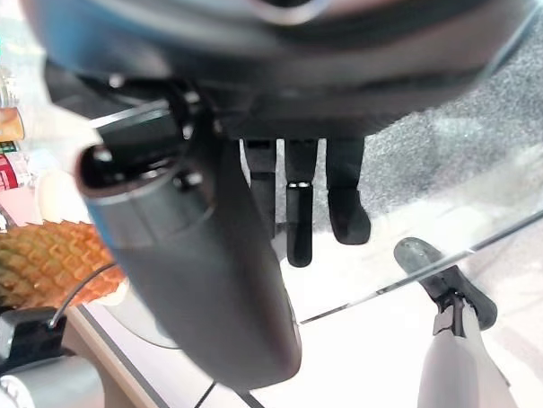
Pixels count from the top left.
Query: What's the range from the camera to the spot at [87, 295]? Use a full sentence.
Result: Seen from the camera, the spot at [87, 295] lies at a depth of 25.2 cm.
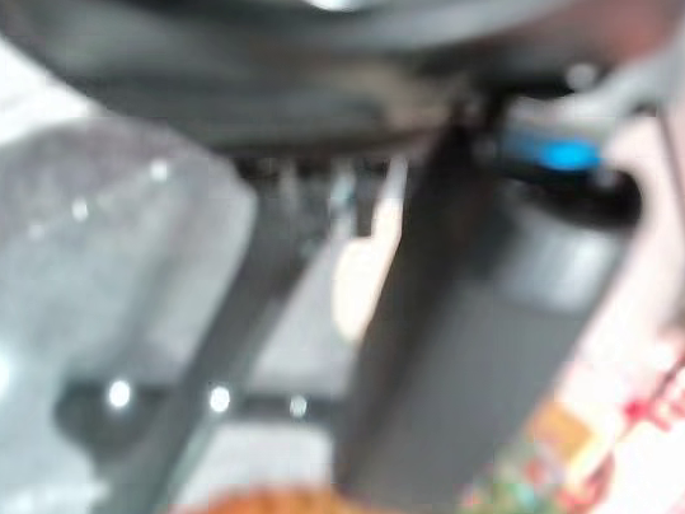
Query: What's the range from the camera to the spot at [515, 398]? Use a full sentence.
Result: Seen from the camera, the spot at [515, 398] lies at a depth of 6.8 cm.
